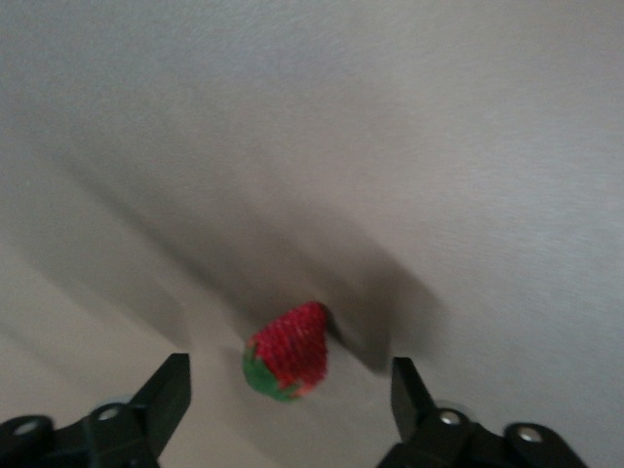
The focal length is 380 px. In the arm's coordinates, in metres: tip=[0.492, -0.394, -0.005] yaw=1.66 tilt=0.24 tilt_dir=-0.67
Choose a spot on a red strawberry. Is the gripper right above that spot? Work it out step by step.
Red strawberry: at (285, 361)
Where the gripper would land: (291, 381)
Offset right in the image ~ 0.004 m
Offset up in the image ~ 0.026 m
Image right, in the arm's axes = (cos(yaw), sin(yaw)) = (cos(1.66), sin(1.66)) = (-0.089, 0.996)
Image up, in the arm's axes = (-sin(yaw), cos(yaw)) = (-0.996, -0.089)
Move = offset right * image right + offset up * image up = 0.004 * (-0.089, 0.996) + 0.026 * (-0.996, -0.089) = (-0.026, 0.002) m
Target = tip + move = (0.492, -0.394) + (-0.026, 0.002) = (0.466, -0.392) m
Length of the move = sqrt((-0.026)**2 + 0.002**2) = 0.026 m
Lined up (within 0.02 m)? 0.026 >= 0.02, so no
